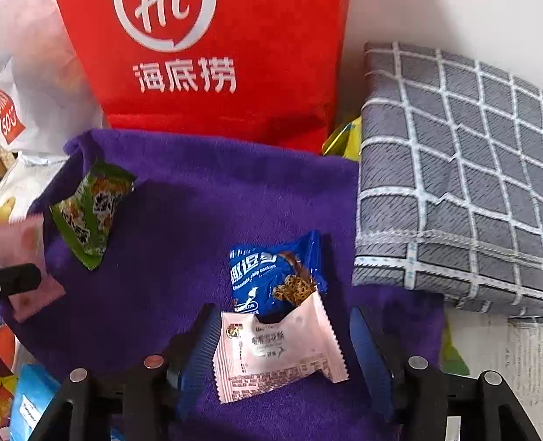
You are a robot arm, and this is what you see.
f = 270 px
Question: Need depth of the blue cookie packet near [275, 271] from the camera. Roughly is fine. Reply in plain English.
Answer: Close to 16 centimetres.

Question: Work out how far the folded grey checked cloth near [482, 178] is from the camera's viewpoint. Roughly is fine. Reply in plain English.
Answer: The depth is 15 centimetres.

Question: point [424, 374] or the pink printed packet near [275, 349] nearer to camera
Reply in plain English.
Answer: Point [424, 374] is nearer the lens.

